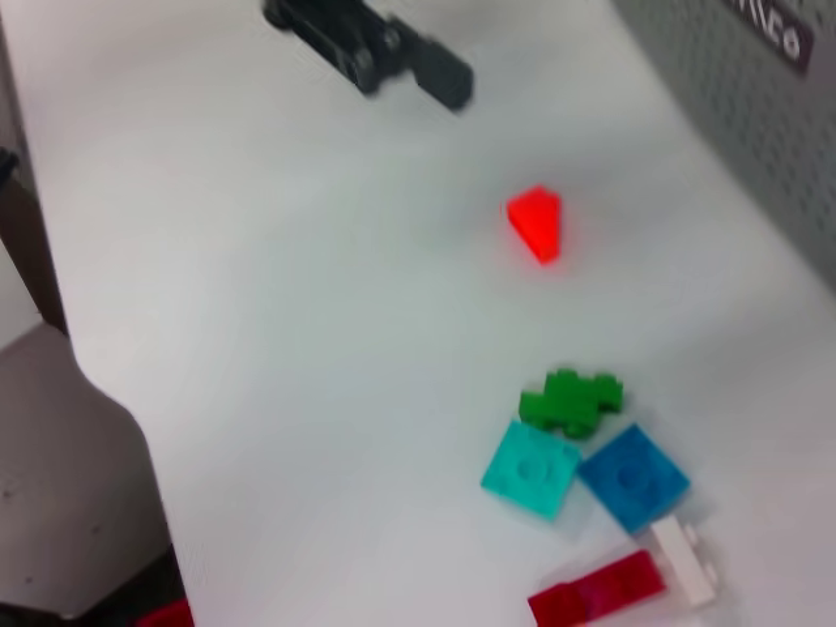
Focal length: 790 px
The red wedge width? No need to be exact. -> 24 millimetres.
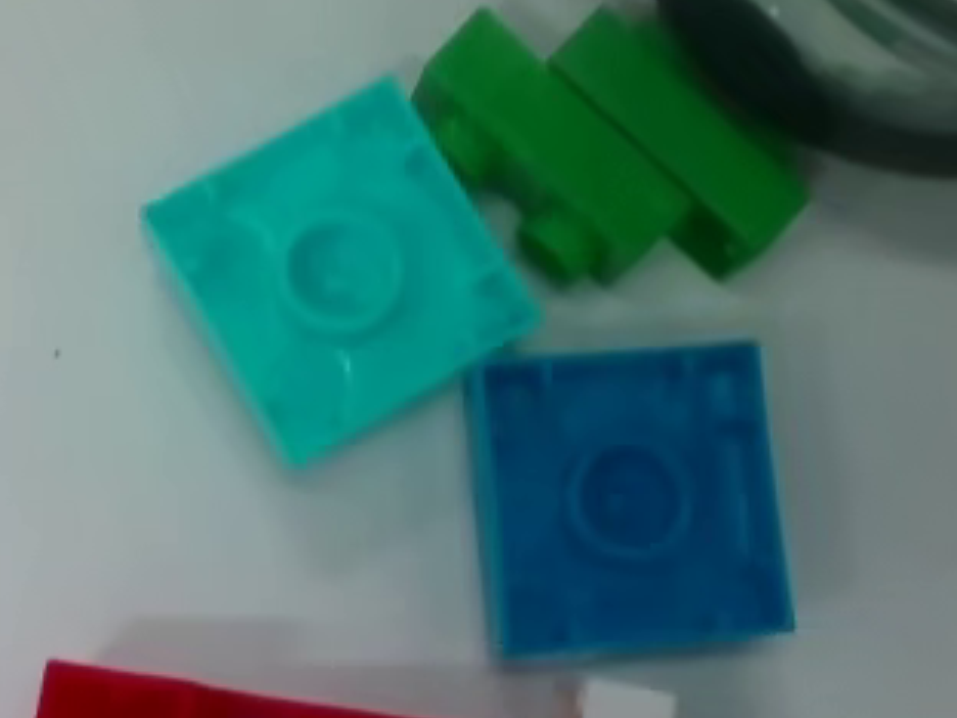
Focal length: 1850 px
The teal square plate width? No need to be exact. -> 32 millimetres.
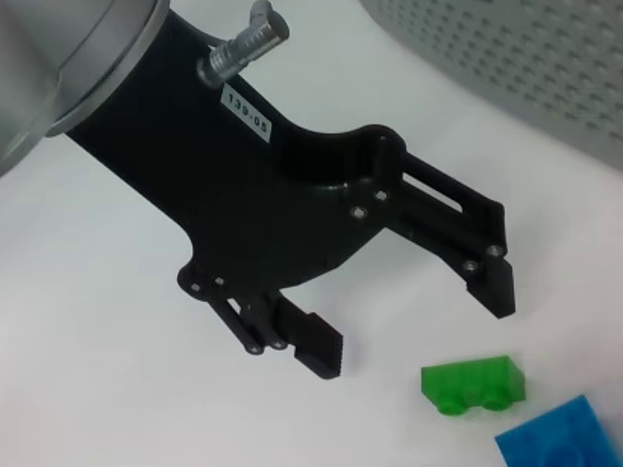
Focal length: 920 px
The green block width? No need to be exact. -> 16 millimetres.
